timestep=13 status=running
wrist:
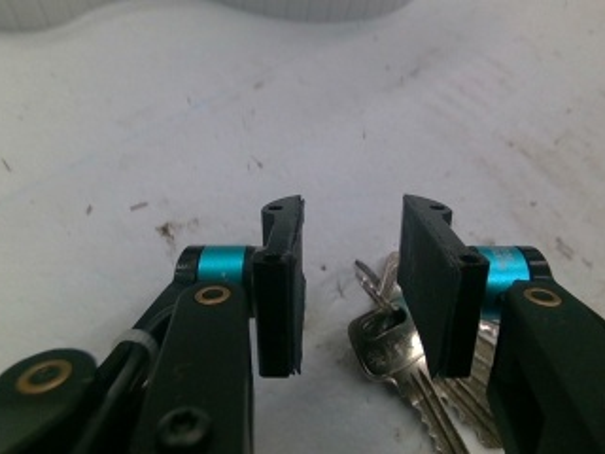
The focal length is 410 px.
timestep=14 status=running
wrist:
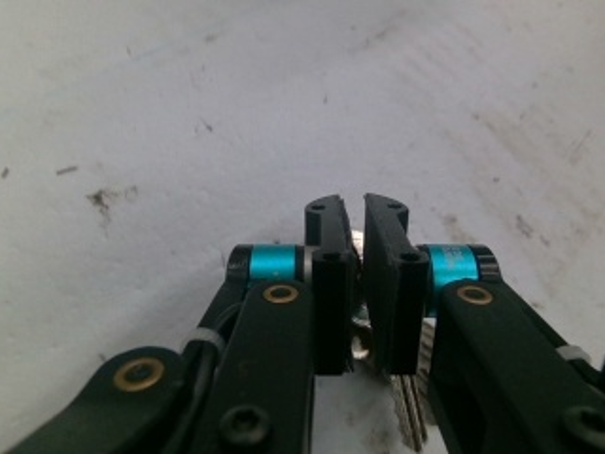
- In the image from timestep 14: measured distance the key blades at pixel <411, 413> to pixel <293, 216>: 6.6 centimetres
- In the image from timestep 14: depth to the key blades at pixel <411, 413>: 9.4 centimetres
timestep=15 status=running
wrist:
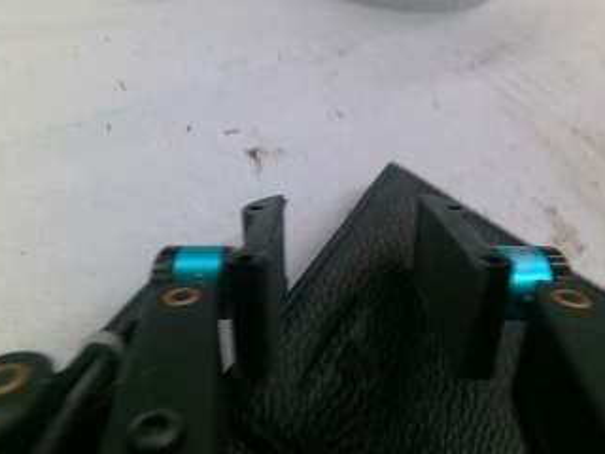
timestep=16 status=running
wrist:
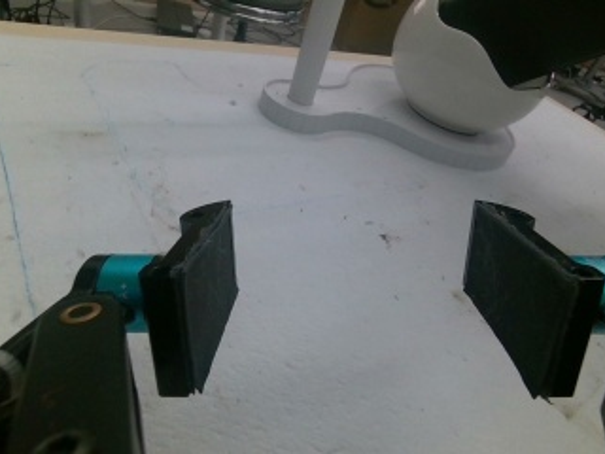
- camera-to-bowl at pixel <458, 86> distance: 30.8 centimetres
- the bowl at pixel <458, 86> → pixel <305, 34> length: 12.2 centimetres
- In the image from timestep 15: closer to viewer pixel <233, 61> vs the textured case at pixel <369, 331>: the textured case at pixel <369, 331>
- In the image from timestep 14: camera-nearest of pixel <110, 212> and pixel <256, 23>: pixel <110, 212>
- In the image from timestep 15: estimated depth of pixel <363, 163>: 15.3 centimetres
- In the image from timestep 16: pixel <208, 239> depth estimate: 8.8 centimetres
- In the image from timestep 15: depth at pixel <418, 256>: 10.4 centimetres
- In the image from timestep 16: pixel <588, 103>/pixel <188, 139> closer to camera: pixel <188, 139>
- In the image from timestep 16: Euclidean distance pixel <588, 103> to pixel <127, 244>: 388.5 centimetres
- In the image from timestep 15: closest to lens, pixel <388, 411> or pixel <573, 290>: pixel <573, 290>
